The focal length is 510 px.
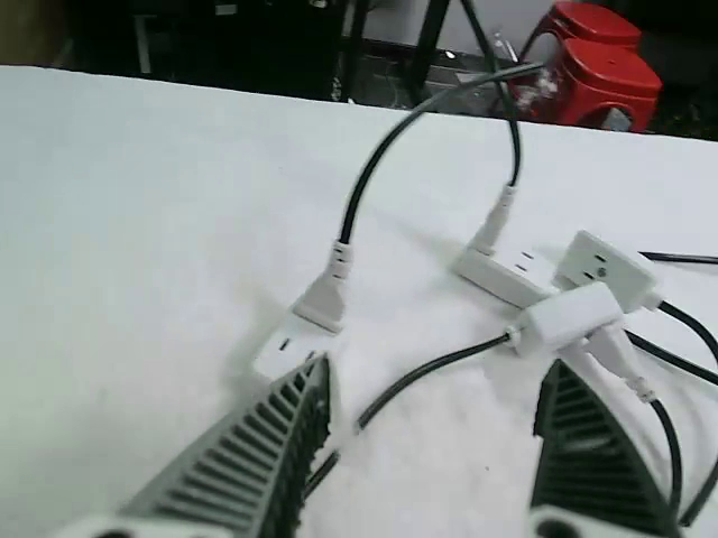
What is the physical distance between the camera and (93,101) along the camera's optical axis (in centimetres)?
27.6

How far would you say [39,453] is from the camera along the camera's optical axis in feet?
0.571

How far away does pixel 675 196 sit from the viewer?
0.336 m

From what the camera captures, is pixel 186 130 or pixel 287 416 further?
pixel 186 130

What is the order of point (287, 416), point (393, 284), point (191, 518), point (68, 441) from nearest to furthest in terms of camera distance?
point (191, 518) → point (287, 416) → point (68, 441) → point (393, 284)

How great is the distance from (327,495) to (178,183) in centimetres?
16.2

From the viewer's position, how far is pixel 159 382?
0.196m

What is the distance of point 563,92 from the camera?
1004 mm

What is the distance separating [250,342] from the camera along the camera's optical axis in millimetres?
213

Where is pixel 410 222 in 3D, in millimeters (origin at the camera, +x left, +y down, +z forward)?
(-33, -22, 272)

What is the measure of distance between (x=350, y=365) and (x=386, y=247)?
6.9cm

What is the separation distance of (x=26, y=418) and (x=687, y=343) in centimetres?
29.9

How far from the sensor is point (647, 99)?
948 mm

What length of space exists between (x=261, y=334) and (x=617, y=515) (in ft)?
0.521

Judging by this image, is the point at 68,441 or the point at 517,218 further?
the point at 517,218

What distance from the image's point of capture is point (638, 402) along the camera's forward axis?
0.773 feet

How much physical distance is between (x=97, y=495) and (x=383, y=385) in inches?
4.37

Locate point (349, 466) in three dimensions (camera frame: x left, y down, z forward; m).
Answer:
(0.000, 0.076, 0.192)

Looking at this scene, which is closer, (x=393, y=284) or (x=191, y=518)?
(x=191, y=518)

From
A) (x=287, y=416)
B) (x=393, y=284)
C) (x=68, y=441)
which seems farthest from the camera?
(x=393, y=284)

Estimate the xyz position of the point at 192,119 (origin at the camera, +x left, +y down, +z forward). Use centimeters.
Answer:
(8.7, -8.0, 28.3)

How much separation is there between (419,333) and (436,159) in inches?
4.79

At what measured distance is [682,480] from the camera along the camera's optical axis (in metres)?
0.218
